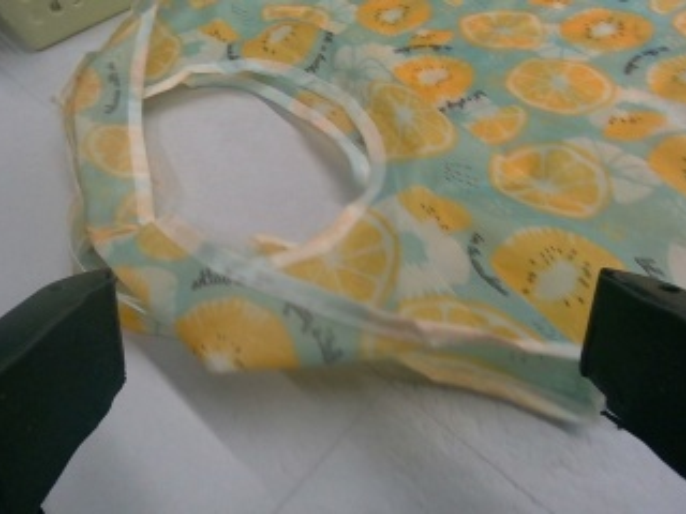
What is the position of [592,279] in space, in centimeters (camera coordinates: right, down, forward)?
(8.6, 0.8, 16.7)

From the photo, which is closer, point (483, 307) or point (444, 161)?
point (483, 307)

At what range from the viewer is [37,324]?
0.07 m

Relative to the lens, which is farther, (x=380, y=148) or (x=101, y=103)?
(x=101, y=103)

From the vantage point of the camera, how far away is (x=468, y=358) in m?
0.15

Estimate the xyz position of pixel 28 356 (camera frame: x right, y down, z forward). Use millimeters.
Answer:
(-43, 14, 60)

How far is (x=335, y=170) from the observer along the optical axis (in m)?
0.23

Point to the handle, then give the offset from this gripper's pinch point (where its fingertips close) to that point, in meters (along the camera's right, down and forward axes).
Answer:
(326, 129), offset (-0.008, -0.068, 0.112)

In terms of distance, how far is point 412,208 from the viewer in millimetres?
180

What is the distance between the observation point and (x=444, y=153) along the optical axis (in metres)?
0.20

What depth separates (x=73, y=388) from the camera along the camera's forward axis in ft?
0.23

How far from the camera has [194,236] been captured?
15.6cm

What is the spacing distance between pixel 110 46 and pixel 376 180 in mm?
192

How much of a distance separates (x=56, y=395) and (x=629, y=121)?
25.1cm

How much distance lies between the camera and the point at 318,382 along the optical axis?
6.53 inches

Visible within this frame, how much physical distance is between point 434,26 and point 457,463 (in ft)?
0.84

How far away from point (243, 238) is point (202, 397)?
0.238ft

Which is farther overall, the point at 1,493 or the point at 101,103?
the point at 101,103
